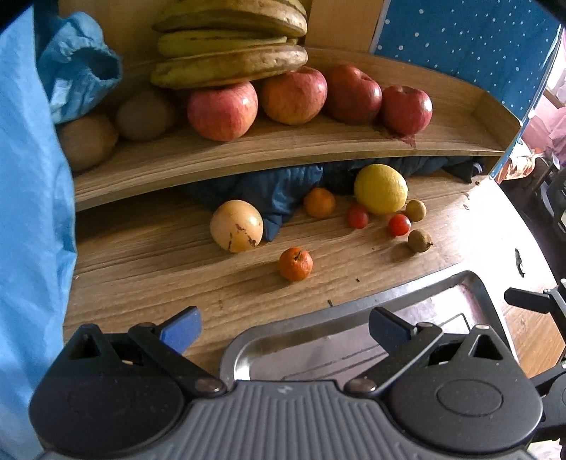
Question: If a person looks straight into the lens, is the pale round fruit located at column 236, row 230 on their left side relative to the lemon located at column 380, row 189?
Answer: No

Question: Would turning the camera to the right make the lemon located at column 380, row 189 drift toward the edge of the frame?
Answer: No

